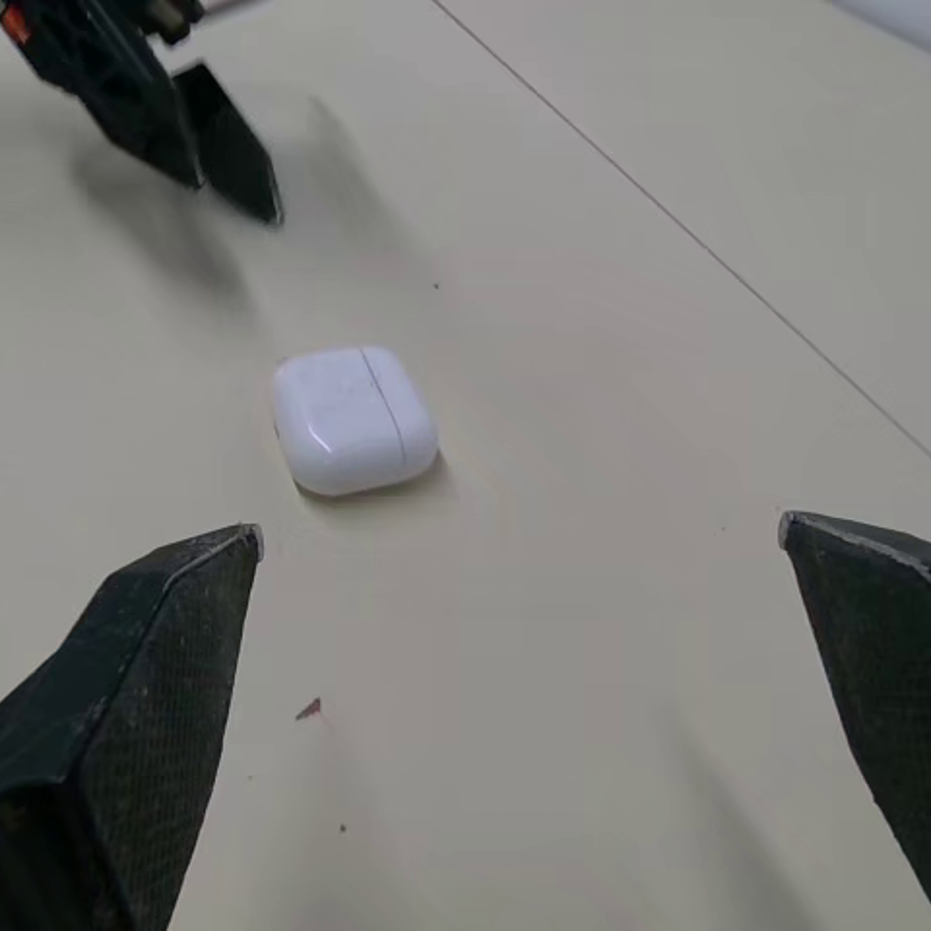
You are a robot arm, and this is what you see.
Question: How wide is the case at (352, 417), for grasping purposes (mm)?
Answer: Around 45 millimeters.

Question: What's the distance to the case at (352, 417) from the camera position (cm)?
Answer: Around 22.6 centimeters.

